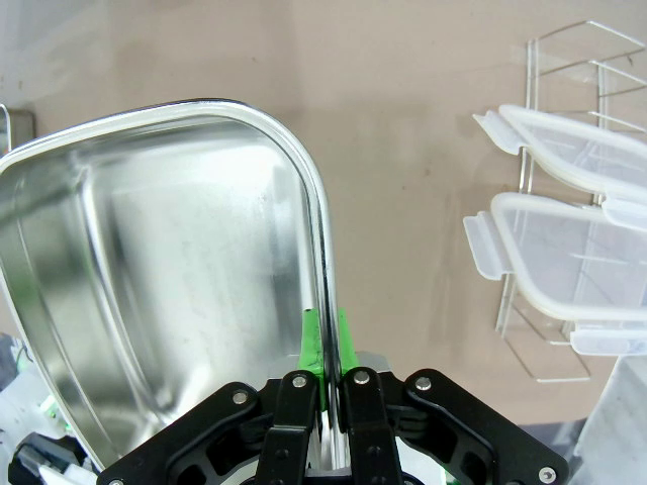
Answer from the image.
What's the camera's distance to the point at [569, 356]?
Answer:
Maybe 36 cm.
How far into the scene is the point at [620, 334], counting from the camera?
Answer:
Estimated at 18 cm.
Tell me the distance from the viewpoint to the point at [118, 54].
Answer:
The depth is 32 cm.
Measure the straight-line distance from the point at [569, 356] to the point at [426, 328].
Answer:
19 cm
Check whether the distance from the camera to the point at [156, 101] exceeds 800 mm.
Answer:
No
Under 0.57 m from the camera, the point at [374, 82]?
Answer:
Yes
